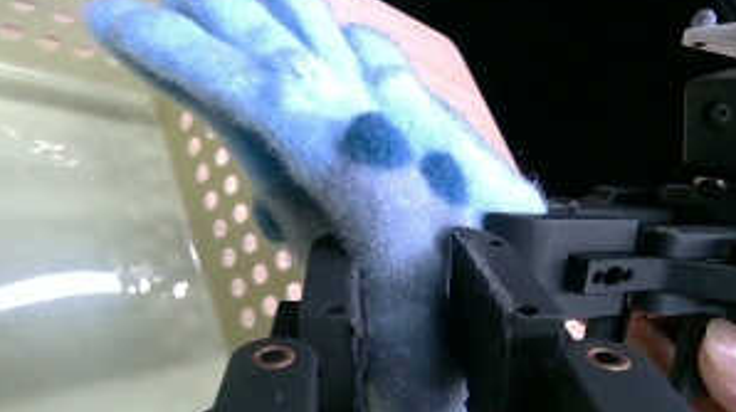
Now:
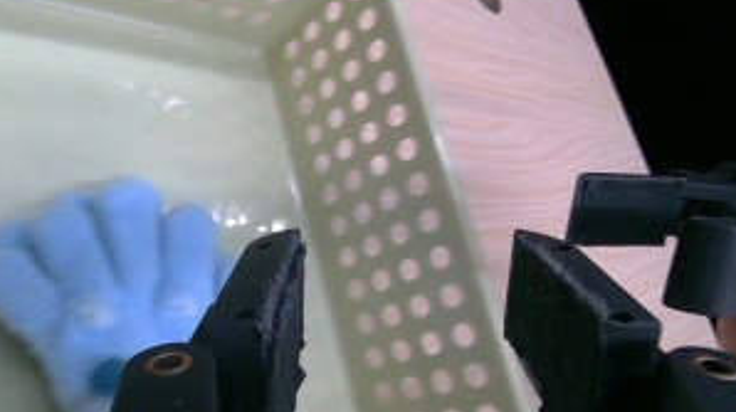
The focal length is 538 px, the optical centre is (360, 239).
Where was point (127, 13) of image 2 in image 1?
[10, 63]
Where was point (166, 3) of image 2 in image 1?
[52, 54]
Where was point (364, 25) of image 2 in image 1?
hidden
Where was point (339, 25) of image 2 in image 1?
hidden
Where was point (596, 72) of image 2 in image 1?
[486, 122]
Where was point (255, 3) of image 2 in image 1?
hidden
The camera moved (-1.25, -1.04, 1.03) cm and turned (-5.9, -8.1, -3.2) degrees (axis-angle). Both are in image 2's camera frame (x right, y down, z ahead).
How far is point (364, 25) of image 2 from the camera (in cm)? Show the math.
Match in image 1: hidden, so can't triangulate
Estimated depth ≈ 22.8 cm
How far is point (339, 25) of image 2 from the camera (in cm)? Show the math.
Match in image 1: hidden, so can't triangulate
Estimated depth ≈ 23.7 cm
